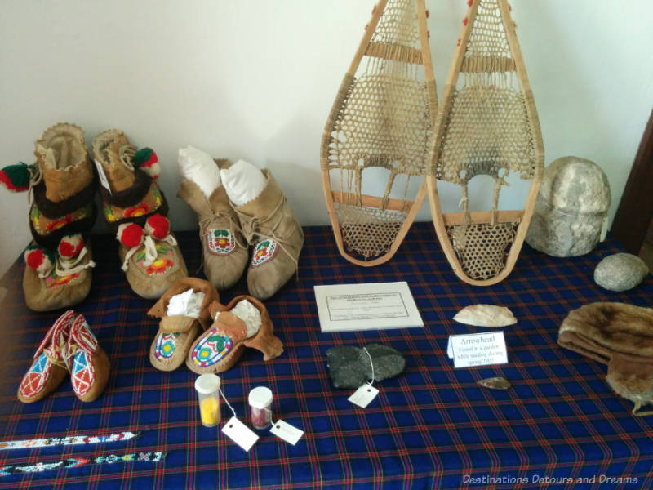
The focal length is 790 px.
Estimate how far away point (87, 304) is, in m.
1.309
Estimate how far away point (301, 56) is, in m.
1.376
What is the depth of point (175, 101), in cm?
138.3
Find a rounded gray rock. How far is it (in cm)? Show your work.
Pixel: (570, 208)
Opposite edges: (554, 256), (585, 159)
Apparent size = sqrt((585 - 554)**2 + (256 - 159)**2) = 102 px
Real size ~ 18.6 cm
Depth = focal length * real size / apparent size = 790 * 18.6 / 102 = 144.1 cm
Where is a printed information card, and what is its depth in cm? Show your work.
Pixel: (366, 306)
Opposite edges: (317, 306), (416, 307)
Apparent size = sqrt((416 - 317)**2 + (307 - 306)**2) = 99 px
Real size ~ 16.8 cm
Depth = focal length * real size / apparent size = 790 * 16.8 / 99 = 134.1 cm
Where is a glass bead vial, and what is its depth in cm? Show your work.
Pixel: (208, 398)
Opposite edges: (206, 374), (211, 426)
Apparent size = sqrt((211 - 206)**2 + (426 - 374)**2) = 52 px
Real size ~ 7.3 cm
Depth = focal length * real size / apparent size = 790 * 7.3 / 52 = 110.9 cm
